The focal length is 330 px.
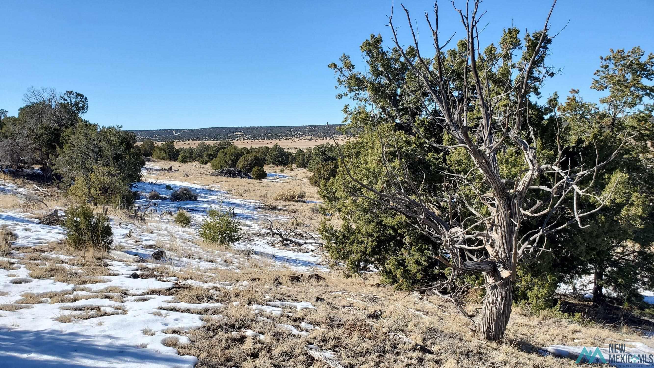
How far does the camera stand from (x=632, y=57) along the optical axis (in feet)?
31.6

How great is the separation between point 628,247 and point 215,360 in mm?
11250

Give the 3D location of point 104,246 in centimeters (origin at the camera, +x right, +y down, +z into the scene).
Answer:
(-486, 137, 722)

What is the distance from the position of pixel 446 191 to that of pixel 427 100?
201 inches

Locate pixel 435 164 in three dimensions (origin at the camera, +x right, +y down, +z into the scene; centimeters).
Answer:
(270, -48, 823)

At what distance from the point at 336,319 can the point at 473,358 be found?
1941mm

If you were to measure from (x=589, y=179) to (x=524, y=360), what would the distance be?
5.02 metres

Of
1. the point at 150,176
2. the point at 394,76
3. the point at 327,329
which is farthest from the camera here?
the point at 150,176

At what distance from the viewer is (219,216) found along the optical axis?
35.4 feet

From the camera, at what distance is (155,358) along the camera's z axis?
3.29 meters

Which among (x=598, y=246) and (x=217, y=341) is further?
(x=598, y=246)

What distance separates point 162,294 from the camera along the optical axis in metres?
5.24

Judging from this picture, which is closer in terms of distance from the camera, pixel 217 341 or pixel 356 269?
pixel 217 341

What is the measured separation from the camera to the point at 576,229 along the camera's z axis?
7.27 meters

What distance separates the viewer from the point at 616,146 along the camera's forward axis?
7695 millimetres

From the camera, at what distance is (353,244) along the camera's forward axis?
27.8 ft

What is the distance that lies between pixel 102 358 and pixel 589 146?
32.9ft

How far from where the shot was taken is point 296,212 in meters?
18.5

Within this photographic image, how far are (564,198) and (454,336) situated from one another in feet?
14.1

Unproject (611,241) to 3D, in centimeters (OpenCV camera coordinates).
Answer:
(628, 127, 728)

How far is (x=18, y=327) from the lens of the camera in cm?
357

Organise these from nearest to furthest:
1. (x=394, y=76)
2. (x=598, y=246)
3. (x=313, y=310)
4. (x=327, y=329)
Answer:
(x=327, y=329) → (x=313, y=310) → (x=598, y=246) → (x=394, y=76)
